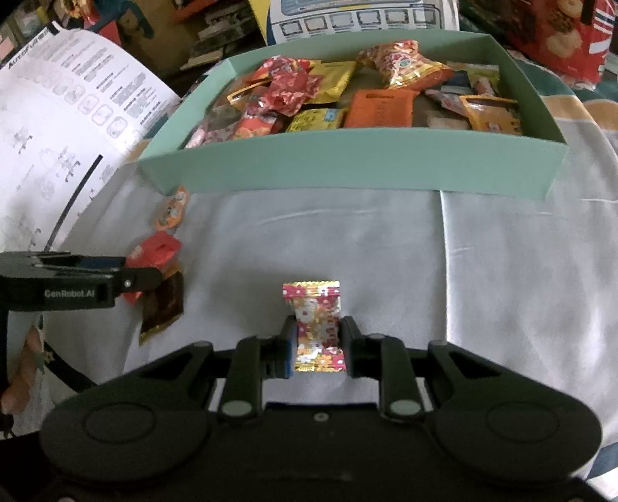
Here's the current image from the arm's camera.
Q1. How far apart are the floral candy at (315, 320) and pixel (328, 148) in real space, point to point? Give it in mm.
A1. Around 122 mm.

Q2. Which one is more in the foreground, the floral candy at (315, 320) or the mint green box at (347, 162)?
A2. That would be the floral candy.

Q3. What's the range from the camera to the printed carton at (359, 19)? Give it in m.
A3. I'd say 0.314 m.

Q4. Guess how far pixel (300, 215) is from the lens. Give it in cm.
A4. Estimated at 22.5 cm.

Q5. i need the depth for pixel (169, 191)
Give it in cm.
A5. Approximately 28.2 cm.

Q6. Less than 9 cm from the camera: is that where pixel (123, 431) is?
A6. yep

